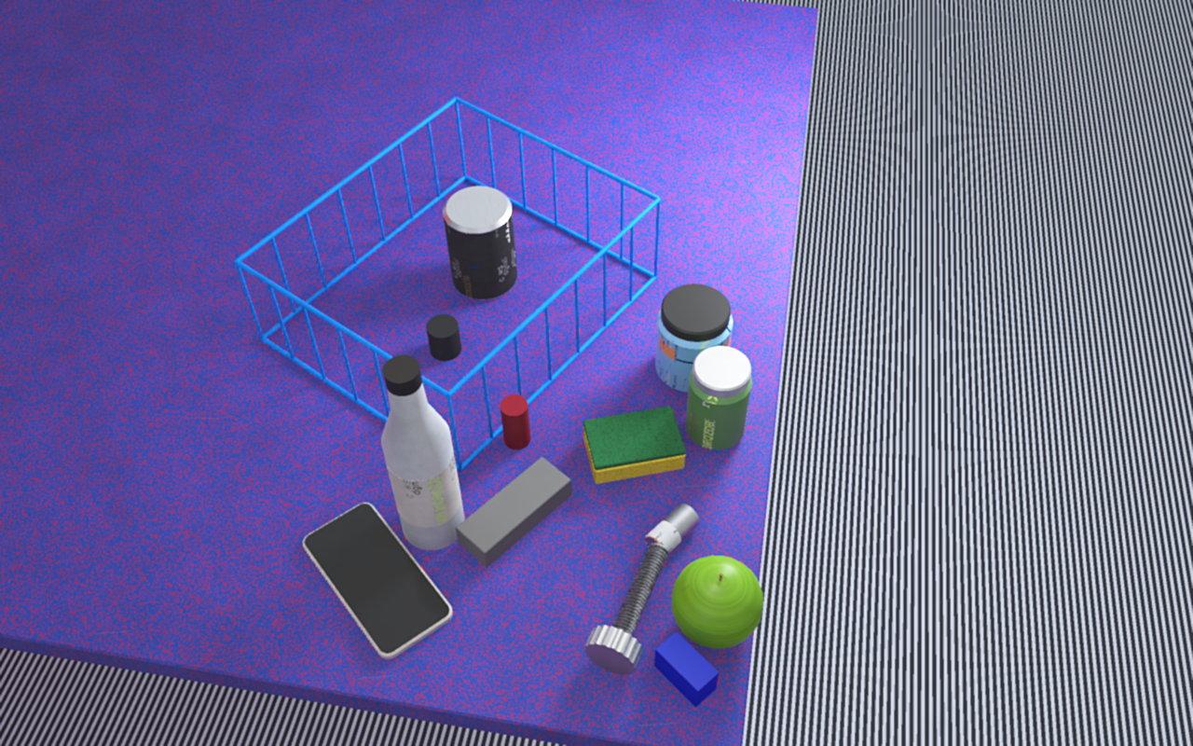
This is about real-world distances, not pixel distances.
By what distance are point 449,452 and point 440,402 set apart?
20.3 centimetres

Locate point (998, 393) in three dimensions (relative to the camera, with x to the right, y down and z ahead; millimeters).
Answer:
(756, 39, 2201)

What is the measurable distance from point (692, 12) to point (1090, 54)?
164.1 centimetres

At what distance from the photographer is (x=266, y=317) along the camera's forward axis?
1.301 meters

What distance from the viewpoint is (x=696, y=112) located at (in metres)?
1.529

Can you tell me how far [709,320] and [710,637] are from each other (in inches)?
12.76

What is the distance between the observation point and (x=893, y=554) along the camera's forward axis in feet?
6.496

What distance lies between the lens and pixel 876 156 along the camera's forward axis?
2.643m

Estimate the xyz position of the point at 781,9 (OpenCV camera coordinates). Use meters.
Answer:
(0.265, -0.520, 1.678)

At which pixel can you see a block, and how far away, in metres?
(686, 669), 0.994 metres

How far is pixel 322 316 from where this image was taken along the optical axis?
1135mm

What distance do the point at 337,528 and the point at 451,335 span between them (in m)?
0.240

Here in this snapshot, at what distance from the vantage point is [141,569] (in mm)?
1097

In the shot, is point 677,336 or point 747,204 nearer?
point 677,336

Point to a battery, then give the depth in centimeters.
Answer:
(674, 527), 109.2 centimeters

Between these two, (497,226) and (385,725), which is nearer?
(497,226)

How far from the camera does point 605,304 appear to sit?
125.4cm

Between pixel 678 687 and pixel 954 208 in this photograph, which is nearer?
pixel 678 687

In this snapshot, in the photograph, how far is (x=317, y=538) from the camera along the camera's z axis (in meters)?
1.107
